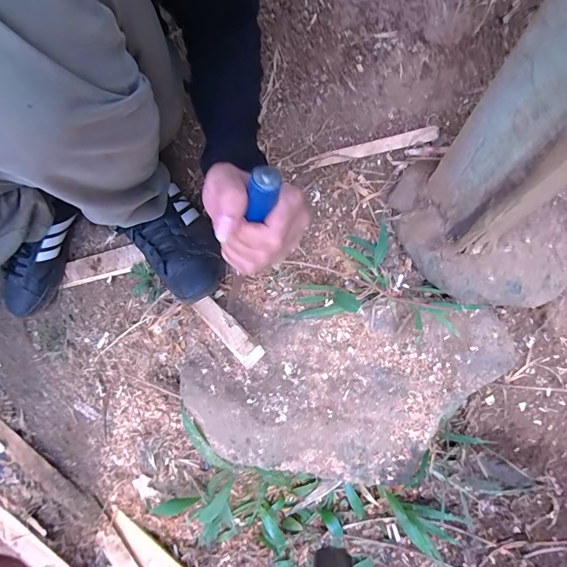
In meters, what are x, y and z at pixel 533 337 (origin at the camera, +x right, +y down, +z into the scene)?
(0.354, 0.076, 0.491)

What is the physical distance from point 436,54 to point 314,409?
1.653 feet

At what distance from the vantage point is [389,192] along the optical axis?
48.5 cm

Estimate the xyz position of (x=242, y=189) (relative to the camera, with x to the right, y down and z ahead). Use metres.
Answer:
(-0.029, -0.066, 0.243)

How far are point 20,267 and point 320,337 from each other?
0.481 metres

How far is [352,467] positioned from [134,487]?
41.6 cm

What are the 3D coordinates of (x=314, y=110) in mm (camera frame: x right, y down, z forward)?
(48, -267, 536)

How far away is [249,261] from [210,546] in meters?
0.607

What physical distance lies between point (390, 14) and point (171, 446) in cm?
76.0

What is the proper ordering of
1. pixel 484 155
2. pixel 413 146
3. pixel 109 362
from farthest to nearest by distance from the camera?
pixel 109 362, pixel 413 146, pixel 484 155

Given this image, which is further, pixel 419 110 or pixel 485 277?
pixel 419 110

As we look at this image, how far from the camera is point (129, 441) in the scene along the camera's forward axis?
0.610 metres

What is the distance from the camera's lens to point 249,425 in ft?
1.452

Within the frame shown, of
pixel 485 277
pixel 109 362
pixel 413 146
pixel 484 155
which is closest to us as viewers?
pixel 484 155

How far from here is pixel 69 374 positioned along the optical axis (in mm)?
619

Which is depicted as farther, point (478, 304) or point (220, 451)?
point (220, 451)

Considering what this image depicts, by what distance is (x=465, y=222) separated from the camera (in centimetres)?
38.0

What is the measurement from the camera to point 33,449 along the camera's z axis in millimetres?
643

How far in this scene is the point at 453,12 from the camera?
0.458m

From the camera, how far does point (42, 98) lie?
14.2 cm

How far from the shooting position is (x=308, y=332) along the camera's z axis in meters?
0.468

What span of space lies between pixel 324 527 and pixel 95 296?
55.8 centimetres
